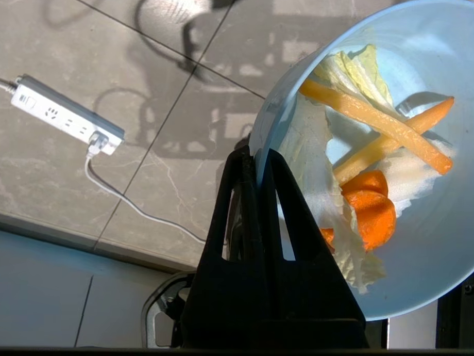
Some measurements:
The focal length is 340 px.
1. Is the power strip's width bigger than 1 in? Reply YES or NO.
YES
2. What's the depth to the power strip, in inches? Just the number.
24.6
